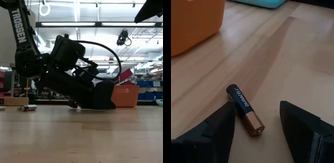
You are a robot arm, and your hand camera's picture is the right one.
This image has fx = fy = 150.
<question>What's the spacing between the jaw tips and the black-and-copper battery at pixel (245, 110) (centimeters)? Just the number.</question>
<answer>1.3</answer>
